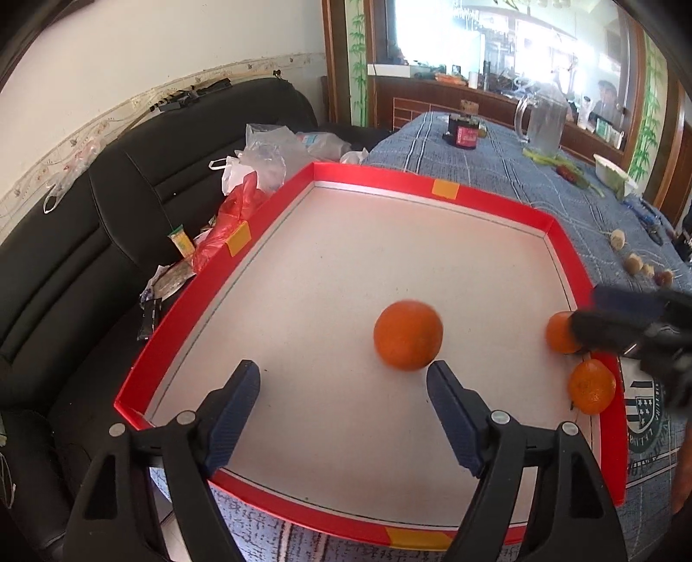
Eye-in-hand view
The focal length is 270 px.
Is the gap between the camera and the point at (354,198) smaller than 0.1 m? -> No
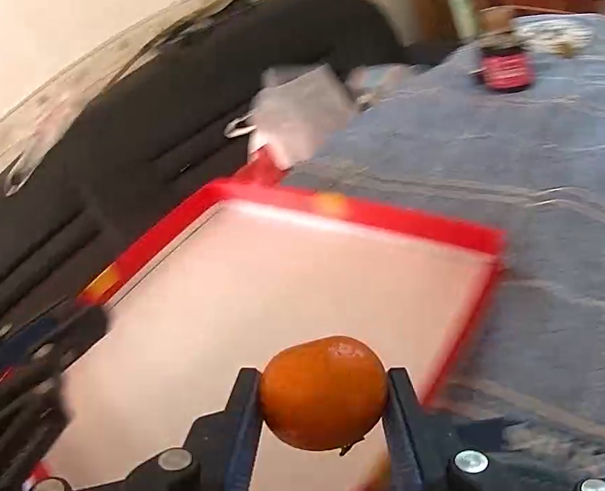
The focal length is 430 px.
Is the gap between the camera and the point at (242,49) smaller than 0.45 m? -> No
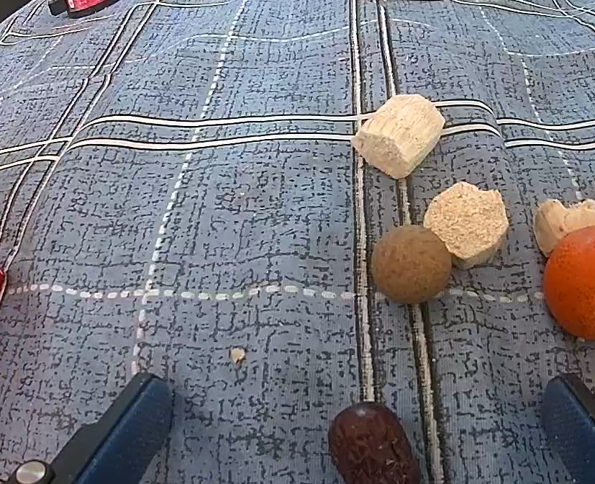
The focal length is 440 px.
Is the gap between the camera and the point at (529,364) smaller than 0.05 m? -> No
